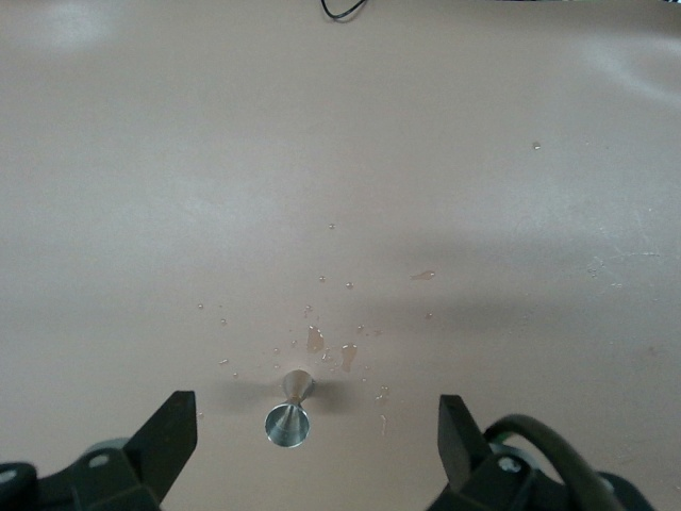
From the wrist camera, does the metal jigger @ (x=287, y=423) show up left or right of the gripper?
Left
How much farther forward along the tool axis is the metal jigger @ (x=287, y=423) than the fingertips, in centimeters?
~27.9 cm
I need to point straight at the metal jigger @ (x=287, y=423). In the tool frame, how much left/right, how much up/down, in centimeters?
Left 5.2 cm; down 14.3 cm
